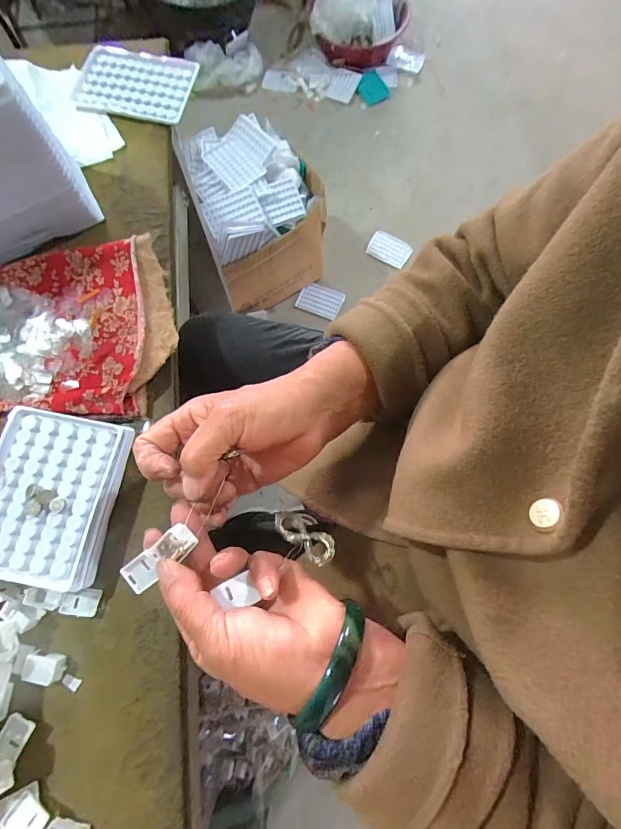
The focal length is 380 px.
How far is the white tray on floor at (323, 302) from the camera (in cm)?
114.7
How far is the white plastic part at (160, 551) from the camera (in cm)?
23.3
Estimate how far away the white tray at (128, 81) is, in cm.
43.9
